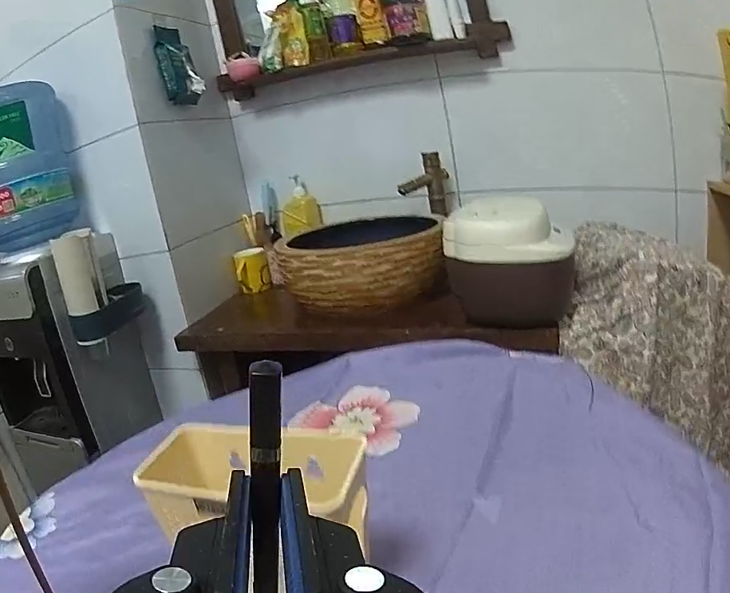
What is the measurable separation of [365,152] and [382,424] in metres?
0.863

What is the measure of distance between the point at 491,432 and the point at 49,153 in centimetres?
102.7

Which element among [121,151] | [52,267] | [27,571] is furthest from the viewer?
[121,151]

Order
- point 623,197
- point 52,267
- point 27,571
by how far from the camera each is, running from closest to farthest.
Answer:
1. point 27,571
2. point 52,267
3. point 623,197

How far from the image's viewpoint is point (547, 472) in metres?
0.451

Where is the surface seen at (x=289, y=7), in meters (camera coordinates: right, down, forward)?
(-0.152, -0.743, 1.092)

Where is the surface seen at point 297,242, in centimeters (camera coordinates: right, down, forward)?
(-15.5, -12.7, 113.3)

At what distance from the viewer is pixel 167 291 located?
1.072 meters

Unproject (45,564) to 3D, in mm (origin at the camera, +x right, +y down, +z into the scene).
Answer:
(-319, 272, 369)

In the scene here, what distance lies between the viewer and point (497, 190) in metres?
1.208

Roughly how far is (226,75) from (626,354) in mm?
1146

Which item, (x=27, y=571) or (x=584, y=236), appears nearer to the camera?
(x=27, y=571)

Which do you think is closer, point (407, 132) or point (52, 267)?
point (52, 267)

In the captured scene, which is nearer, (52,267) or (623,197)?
(52,267)

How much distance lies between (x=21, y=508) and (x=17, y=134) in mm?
986

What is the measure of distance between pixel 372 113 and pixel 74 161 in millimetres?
757

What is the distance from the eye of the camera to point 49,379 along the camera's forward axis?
91.2 centimetres

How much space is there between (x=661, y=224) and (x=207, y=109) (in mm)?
1221

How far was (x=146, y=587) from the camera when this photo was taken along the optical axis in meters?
0.061

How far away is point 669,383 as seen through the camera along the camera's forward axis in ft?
2.464

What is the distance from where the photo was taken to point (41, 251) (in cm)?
88.0

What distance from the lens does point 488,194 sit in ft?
3.995

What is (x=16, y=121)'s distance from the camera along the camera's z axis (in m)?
0.809
